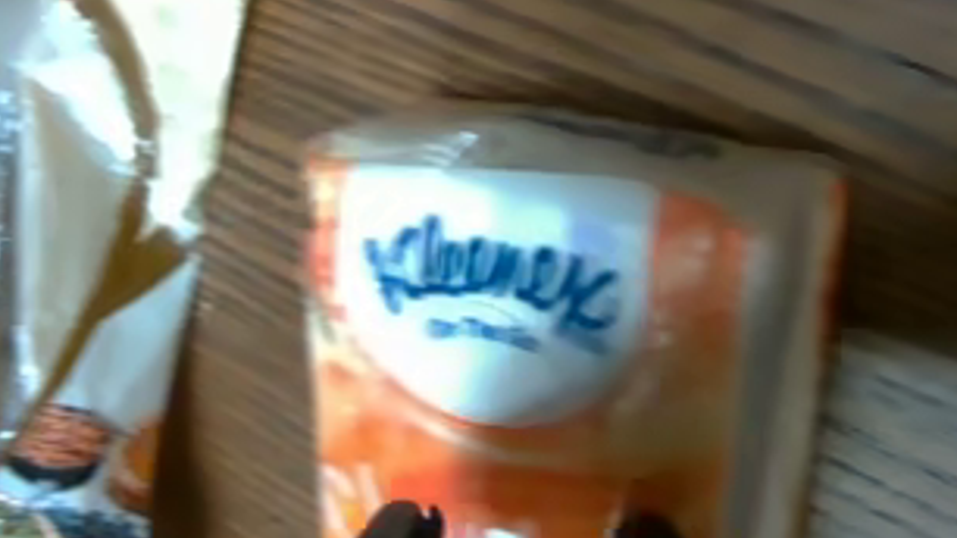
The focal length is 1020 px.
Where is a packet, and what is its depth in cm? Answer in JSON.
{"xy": [573, 264], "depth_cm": 9.2}
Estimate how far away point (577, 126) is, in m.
0.108
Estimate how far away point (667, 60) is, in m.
0.110
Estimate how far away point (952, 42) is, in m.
0.095
